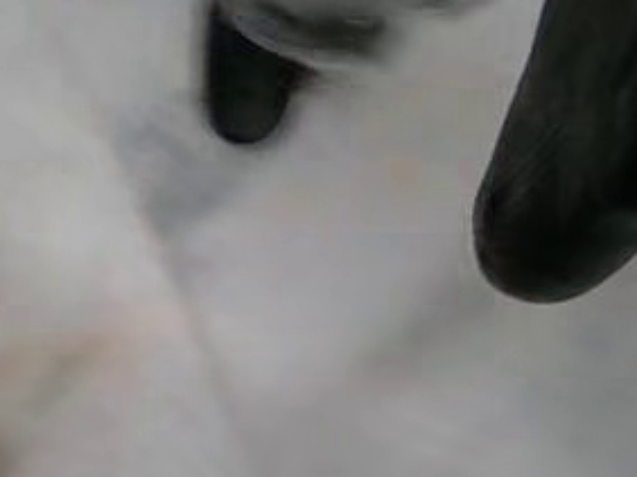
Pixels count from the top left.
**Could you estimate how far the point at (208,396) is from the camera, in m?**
0.639 meters

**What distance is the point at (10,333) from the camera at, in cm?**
61.5 centimeters

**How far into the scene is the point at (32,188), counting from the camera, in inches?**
24.2 inches

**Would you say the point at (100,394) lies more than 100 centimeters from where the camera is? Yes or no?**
No

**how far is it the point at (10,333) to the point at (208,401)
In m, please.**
0.149 meters

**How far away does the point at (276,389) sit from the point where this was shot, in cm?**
64.7 centimeters

